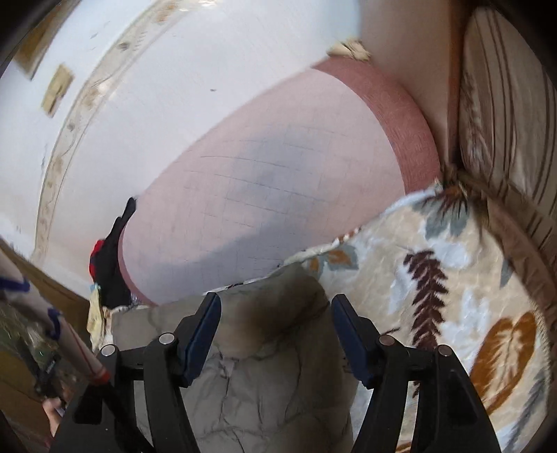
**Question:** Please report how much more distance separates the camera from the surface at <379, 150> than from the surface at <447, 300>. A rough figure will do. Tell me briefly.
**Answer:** 9 cm, approximately.

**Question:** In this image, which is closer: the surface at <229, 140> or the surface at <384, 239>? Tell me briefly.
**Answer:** Should be the surface at <384, 239>.

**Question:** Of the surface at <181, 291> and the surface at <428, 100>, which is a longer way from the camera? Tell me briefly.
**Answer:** The surface at <181, 291>.

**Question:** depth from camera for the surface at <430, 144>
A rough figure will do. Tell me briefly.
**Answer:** The camera is 27 cm from the surface at <430, 144>.

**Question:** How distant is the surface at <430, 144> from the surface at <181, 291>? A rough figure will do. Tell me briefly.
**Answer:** Somewhere around 62 cm.

